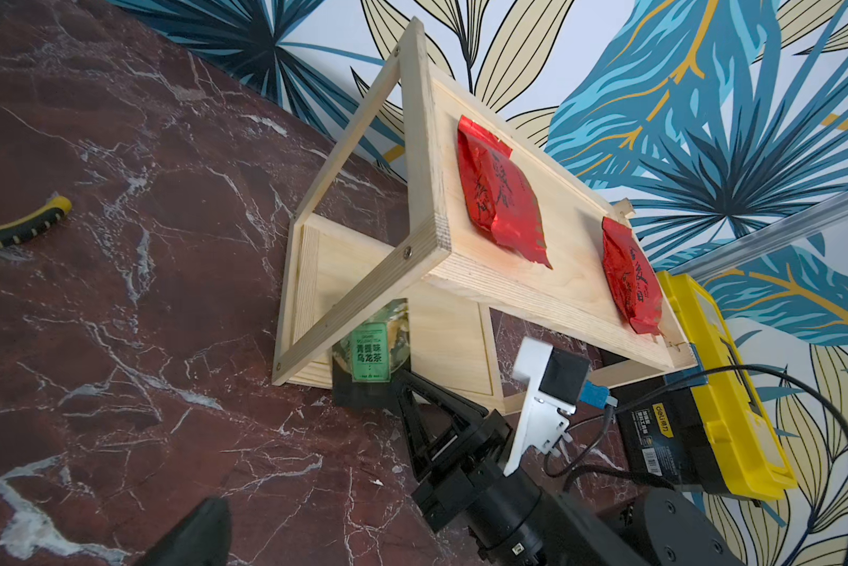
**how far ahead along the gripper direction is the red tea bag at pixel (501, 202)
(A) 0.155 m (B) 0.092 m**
(A)

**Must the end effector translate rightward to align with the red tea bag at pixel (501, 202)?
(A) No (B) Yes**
(B)

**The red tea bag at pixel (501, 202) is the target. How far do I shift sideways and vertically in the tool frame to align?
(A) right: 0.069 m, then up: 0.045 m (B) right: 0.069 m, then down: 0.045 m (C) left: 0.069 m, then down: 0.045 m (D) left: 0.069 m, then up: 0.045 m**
(A)

